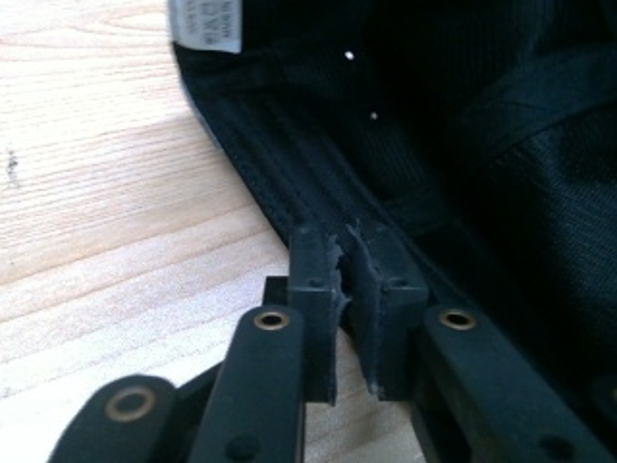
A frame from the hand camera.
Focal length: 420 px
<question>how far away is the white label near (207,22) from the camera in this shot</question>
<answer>approximately 102 millimeters</answer>
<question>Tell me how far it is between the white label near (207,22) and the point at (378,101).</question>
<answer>approximately 55 millimeters</answer>
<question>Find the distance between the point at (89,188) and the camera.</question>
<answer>approximately 126 millimeters</answer>
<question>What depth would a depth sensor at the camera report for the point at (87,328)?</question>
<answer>approximately 106 millimeters</answer>
